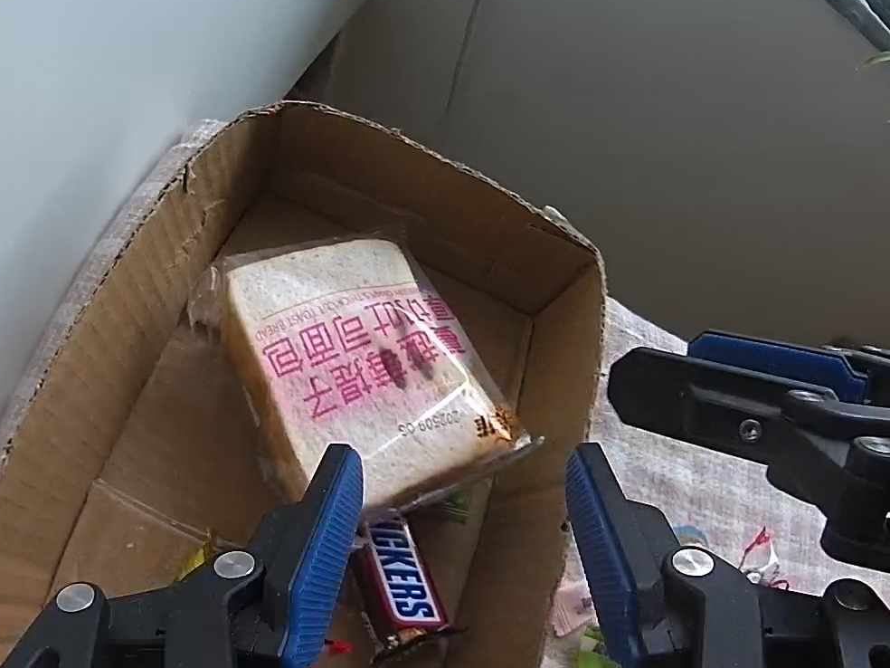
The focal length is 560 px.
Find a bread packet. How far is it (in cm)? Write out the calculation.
Position in the image: (344, 347)
Opposite edges: (252, 406), (465, 332)
Apparent size = sqrt((465 - 252)^2 + (406 - 332)^2) = 225 px
Actual size: about 8.1 cm
Depth = focal length * actual size / apparent size = 560 * 8.1 / 225 = 20.2 cm
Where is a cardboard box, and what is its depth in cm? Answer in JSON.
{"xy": [127, 457], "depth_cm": 18.1}
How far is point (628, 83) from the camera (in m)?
0.59
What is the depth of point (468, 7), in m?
0.56
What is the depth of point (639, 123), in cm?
63.5
